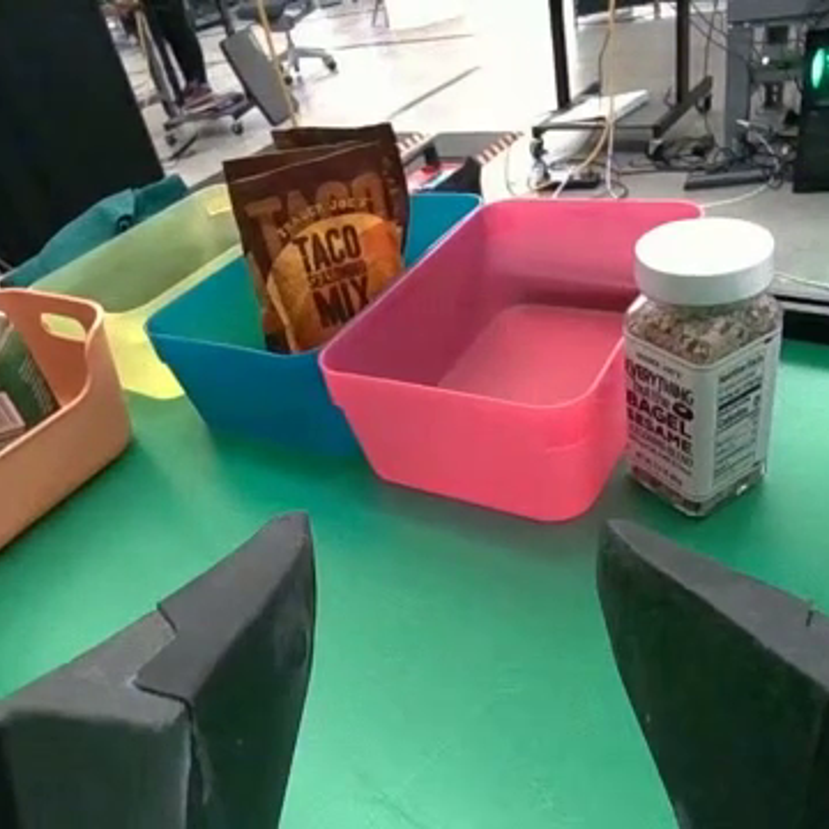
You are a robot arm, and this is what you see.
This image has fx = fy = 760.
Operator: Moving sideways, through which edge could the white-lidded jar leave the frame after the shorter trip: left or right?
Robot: right
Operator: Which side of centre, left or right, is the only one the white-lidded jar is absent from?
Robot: left
